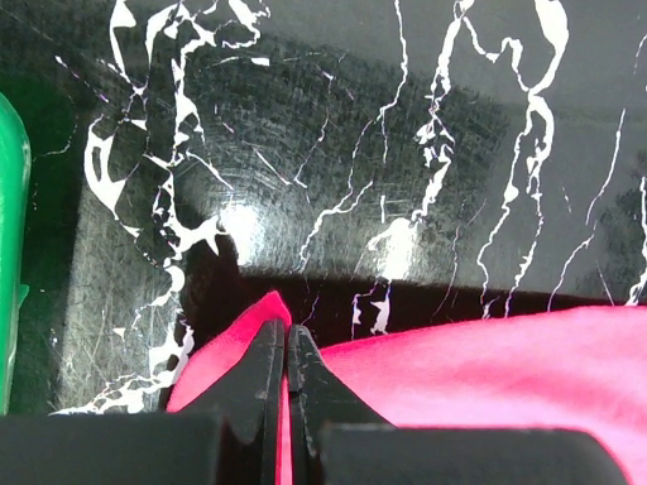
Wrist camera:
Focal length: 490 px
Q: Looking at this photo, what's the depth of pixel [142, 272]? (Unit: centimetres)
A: About 17 cm
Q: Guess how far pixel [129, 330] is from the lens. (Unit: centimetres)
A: About 18 cm
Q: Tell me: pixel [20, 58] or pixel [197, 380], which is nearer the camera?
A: Pixel [20, 58]
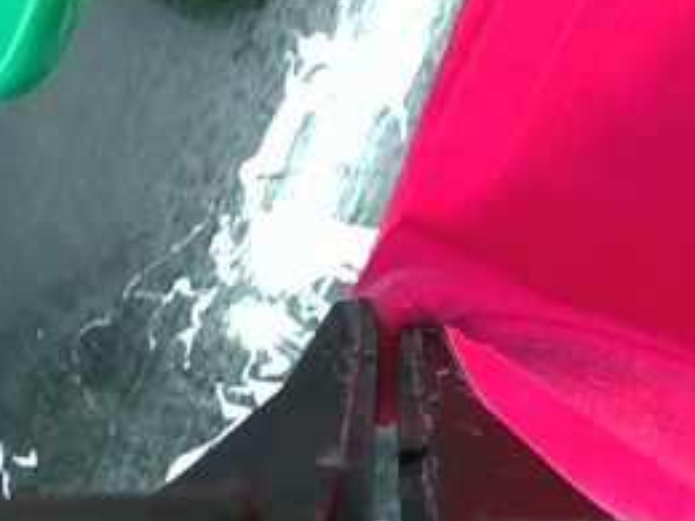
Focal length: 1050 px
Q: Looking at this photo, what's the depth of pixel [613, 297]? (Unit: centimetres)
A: About 20 cm
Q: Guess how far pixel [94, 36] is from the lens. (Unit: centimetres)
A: About 21 cm
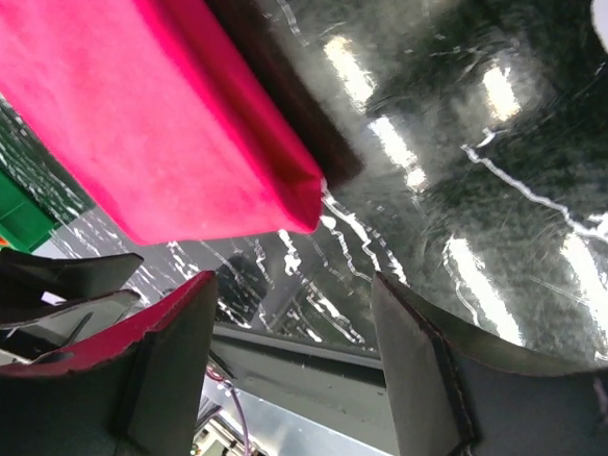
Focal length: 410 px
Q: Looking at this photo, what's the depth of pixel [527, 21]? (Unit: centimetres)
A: About 9 cm
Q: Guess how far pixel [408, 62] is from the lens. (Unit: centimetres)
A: About 11 cm
